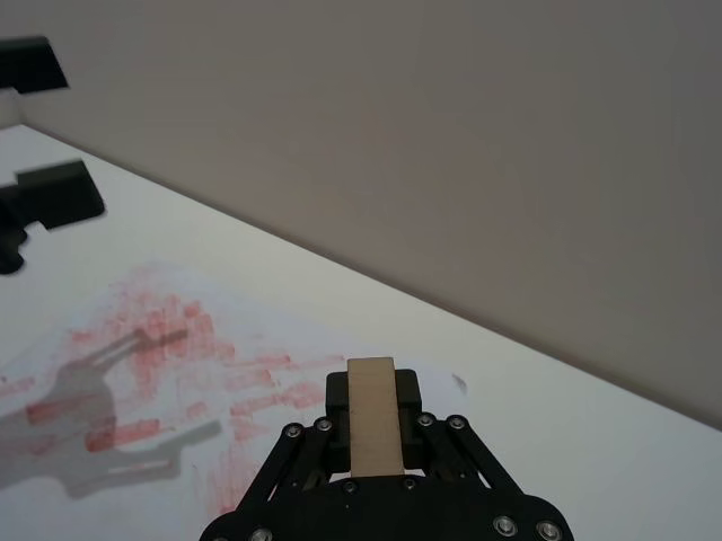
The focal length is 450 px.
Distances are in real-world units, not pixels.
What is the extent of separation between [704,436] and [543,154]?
0.199m

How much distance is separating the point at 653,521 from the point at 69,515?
314mm

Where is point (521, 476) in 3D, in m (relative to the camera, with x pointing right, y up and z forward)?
(0.093, -0.120, 0.257)

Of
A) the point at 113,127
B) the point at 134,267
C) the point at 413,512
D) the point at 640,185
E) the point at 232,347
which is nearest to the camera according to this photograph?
the point at 413,512

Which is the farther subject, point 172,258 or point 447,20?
point 172,258

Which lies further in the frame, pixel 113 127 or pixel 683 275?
pixel 113 127

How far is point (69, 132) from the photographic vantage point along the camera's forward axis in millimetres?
505

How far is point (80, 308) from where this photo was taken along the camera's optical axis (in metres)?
0.338

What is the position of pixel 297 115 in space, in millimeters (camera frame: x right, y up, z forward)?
(-49, 117, 332)

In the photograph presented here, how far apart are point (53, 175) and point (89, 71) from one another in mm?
364

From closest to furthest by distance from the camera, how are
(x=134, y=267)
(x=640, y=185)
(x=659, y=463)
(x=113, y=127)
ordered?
(x=640, y=185), (x=659, y=463), (x=134, y=267), (x=113, y=127)

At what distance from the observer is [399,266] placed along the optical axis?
0.361 metres

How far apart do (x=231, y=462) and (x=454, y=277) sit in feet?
0.646

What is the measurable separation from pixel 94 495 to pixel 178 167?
298mm

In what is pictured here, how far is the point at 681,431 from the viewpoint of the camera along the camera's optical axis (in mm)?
272

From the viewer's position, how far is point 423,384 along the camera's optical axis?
0.301 metres

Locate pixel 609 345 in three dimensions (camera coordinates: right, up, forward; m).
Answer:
(0.163, -0.049, 0.291)

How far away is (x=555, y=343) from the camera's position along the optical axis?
1.034ft

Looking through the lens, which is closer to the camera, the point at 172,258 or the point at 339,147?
the point at 339,147

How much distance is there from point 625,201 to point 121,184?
1.451 ft

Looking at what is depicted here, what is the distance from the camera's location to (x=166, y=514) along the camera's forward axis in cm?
23.8

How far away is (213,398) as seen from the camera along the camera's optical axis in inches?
11.39

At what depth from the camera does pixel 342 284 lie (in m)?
0.363
